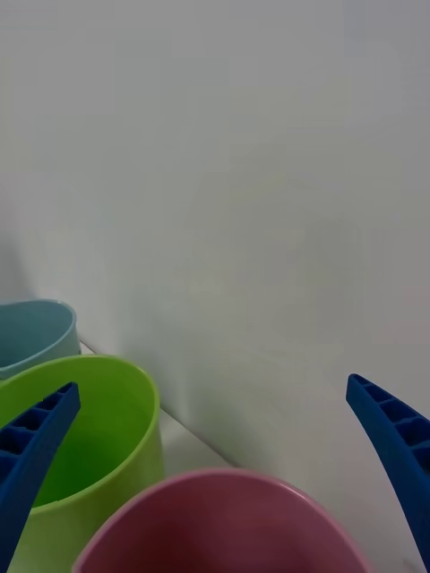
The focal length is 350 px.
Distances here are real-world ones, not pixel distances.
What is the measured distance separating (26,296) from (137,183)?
731mm

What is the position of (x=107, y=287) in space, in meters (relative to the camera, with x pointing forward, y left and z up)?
(0.603, 0.178, 0.002)

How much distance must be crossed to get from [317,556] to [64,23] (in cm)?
59.7

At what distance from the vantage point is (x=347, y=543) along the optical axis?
0.193 meters

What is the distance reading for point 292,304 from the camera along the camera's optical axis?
0.327m

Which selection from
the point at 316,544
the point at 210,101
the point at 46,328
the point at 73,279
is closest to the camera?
the point at 316,544

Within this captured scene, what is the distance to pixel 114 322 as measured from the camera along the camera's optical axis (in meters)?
0.632

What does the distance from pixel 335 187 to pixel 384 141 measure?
4.4 centimetres

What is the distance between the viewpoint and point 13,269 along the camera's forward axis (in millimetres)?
1010

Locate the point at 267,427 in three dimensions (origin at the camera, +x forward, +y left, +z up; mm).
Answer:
(415, -66, -164)

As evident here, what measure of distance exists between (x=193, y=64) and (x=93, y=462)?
0.429 m

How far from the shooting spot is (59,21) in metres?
0.439

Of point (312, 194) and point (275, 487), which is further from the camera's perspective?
point (312, 194)

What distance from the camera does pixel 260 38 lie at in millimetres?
262

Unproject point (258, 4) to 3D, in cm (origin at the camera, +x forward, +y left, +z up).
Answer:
(25.5, -3.5, 20.9)

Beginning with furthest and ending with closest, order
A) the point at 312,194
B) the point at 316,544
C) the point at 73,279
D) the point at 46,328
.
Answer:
the point at 73,279 > the point at 46,328 > the point at 312,194 > the point at 316,544

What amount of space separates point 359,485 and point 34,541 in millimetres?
286

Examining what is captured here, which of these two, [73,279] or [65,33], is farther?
[73,279]

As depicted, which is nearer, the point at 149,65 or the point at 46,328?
the point at 149,65

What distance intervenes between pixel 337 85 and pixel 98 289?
508mm

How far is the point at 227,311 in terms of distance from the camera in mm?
396

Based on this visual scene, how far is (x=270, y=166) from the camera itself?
0.294m

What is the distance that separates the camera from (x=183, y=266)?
0.427 m
